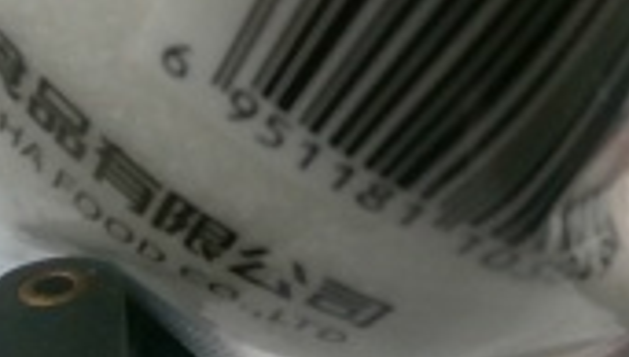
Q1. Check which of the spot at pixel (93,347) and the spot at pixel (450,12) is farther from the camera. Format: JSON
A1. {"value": "spot at pixel (93,347)"}

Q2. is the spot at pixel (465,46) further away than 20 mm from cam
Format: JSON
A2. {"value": true}

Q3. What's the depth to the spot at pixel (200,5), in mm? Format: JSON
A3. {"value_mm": 46}

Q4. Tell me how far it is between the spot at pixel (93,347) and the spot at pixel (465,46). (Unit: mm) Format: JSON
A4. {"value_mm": 39}

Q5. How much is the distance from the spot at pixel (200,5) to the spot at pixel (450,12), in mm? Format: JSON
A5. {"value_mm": 14}

